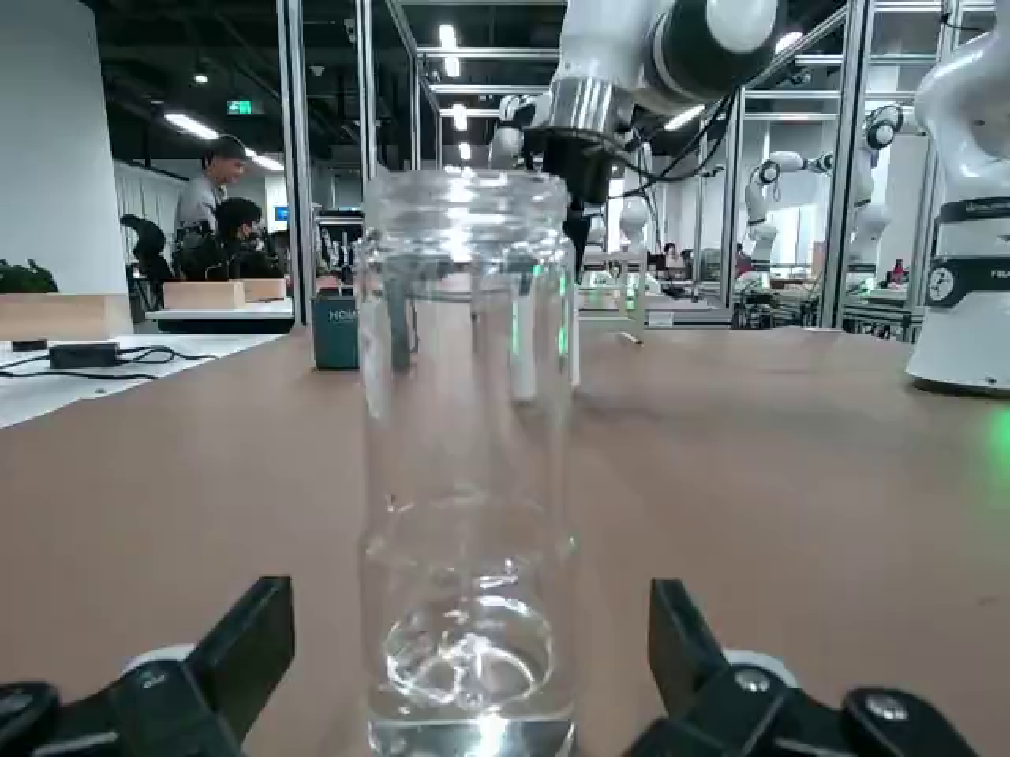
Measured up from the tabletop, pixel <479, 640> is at 54 mm.
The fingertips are 61 mm off the tabletop.
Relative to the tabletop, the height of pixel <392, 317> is 130 mm.
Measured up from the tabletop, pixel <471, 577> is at 71 mm.
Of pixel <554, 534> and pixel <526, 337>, pixel <526, 337> is higher.
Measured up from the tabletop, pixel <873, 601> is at 0 mm.
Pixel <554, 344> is 124 mm above the tabletop.
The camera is 140 mm above the tabletop.
